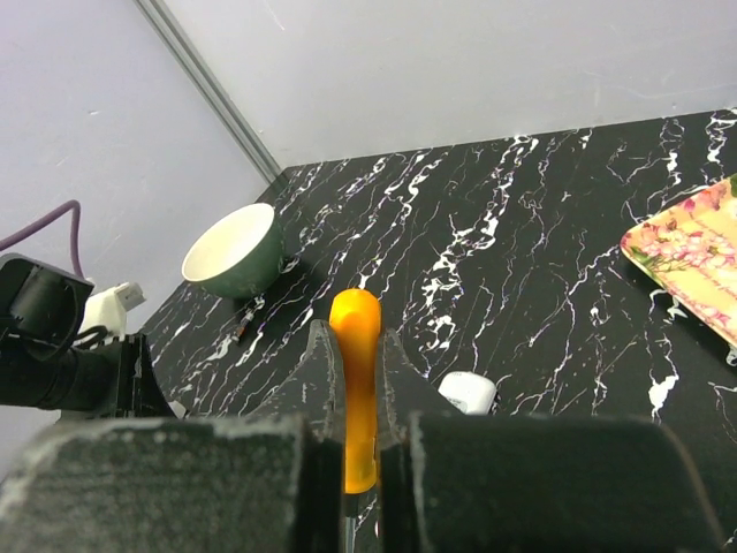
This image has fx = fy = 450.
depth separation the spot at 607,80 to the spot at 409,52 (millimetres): 94
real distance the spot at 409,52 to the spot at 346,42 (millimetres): 99
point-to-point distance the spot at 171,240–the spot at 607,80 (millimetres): 709
